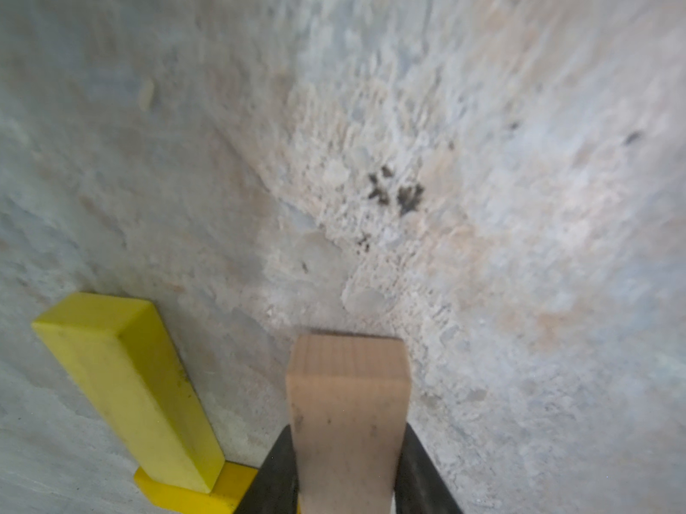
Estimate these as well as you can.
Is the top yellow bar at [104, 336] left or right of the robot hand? Left.
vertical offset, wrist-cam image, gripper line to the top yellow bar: Up by 0.040 meters.
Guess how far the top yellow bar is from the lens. 0.075 meters.
